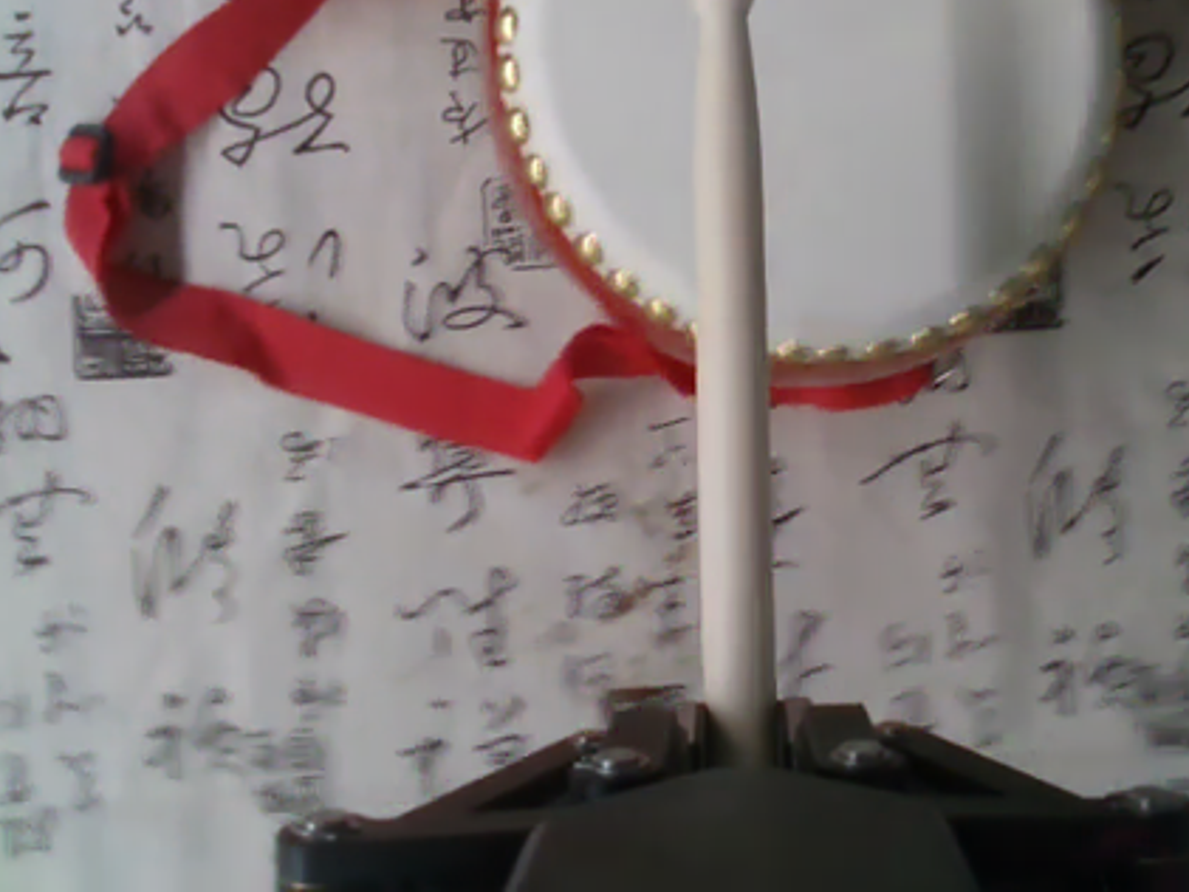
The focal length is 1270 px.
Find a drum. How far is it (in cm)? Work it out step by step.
Pixel: (933, 21)
Edges: (506, 129), (1111, 129)
Apparent size = 1111 - 506 = 605 px
Real size ~ 15.8 cm
Distance from the camera = focal length * real size / apparent size = 1270 * 15.8 / 605 = 33.2 cm
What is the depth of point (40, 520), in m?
0.43
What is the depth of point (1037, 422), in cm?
44.8
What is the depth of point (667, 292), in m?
0.33
